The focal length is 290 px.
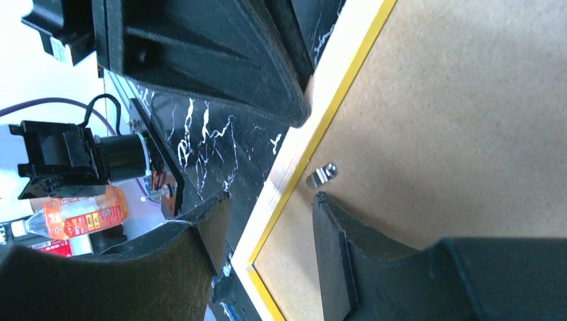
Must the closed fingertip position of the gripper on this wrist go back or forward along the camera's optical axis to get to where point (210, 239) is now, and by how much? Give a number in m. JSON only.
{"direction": "back", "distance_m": 0.042}

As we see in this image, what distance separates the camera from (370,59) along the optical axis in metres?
0.117

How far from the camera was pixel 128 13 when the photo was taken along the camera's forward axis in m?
0.096

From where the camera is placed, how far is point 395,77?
0.363 feet

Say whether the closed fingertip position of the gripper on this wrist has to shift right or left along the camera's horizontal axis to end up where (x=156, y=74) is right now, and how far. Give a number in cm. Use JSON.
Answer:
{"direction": "left", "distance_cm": 4.5}

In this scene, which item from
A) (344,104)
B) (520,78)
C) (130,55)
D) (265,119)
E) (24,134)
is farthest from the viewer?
(24,134)

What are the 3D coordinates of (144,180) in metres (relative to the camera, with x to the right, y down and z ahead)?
(-0.232, 0.029, 0.478)

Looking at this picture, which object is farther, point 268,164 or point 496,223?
point 268,164

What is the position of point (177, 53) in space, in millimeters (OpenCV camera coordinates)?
(-44, -45, 119)

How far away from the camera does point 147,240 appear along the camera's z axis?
8.2cm

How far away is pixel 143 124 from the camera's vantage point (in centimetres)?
40.6

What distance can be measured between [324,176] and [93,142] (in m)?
0.334

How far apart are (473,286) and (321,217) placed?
8.3cm

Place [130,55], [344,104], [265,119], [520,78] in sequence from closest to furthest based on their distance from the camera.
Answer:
[520,78] < [130,55] < [344,104] < [265,119]

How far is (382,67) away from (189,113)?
22.2 centimetres

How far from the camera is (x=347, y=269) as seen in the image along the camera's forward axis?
0.071 meters

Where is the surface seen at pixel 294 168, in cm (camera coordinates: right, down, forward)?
(0.6, 0.3, 15.5)

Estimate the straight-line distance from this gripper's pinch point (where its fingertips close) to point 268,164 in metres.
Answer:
0.056

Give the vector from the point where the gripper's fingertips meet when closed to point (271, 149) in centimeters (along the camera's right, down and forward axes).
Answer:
(-0.1, -2.7, 4.8)

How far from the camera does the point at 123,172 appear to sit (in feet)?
1.229

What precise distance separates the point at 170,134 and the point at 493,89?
326 millimetres

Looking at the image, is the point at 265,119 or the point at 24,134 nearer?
the point at 265,119

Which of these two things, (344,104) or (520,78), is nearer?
(520,78)

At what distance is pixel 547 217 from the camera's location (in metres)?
0.084

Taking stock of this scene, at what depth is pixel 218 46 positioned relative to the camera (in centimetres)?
11.1

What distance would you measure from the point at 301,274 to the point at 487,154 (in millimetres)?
125
